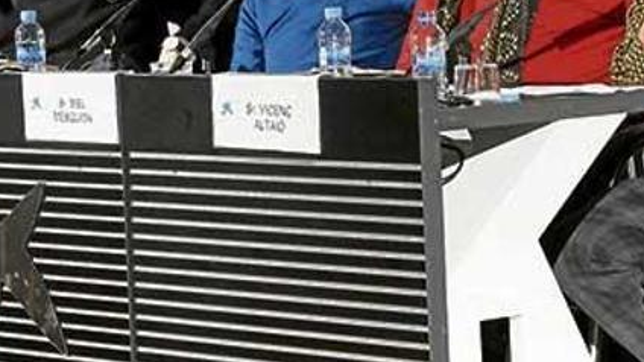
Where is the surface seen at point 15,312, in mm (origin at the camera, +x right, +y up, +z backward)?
(-597, -256, -4708)

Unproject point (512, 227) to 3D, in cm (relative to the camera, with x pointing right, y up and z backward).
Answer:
(32, -8, -407)

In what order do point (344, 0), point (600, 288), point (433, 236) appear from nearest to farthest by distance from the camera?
point (433, 236)
point (600, 288)
point (344, 0)

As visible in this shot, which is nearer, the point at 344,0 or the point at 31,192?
the point at 31,192

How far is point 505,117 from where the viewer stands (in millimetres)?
3905

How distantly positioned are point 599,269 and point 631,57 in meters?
0.44

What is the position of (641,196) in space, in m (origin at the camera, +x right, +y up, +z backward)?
(0.62, -0.03, -4.69)

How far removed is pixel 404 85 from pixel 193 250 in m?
0.63

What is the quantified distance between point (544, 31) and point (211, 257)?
3.50ft

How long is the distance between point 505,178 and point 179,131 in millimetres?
613

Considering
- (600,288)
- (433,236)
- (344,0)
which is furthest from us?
(344,0)

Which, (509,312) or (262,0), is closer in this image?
(509,312)

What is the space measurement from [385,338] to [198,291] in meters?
0.48

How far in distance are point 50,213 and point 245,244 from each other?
1.80ft

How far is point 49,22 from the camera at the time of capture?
19.6 feet

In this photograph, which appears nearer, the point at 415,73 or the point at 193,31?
the point at 415,73

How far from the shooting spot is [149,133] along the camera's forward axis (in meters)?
4.38

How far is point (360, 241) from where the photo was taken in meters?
3.98

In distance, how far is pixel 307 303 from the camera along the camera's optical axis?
13.4 feet

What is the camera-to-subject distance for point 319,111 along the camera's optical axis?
4026 mm

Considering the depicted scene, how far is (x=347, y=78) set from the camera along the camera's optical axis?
3984mm

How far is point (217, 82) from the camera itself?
4229 millimetres

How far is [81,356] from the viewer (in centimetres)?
458
